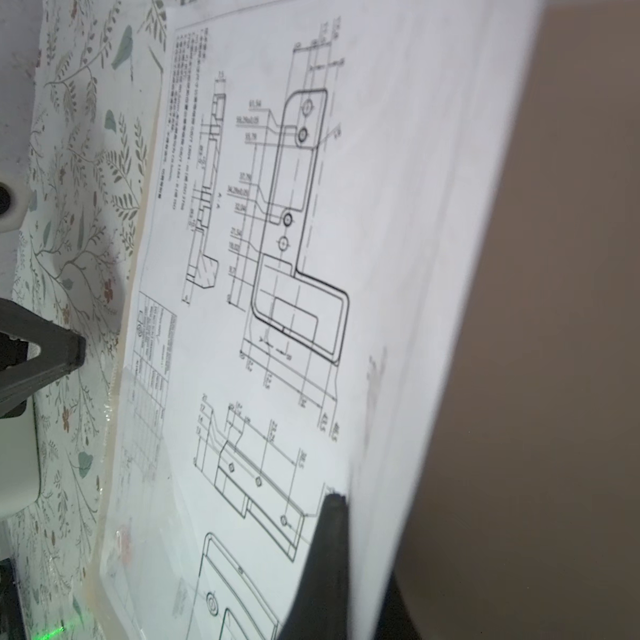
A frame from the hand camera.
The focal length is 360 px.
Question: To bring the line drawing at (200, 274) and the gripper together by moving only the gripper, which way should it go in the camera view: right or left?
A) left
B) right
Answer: A

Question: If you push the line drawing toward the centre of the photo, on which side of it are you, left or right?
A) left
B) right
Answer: A

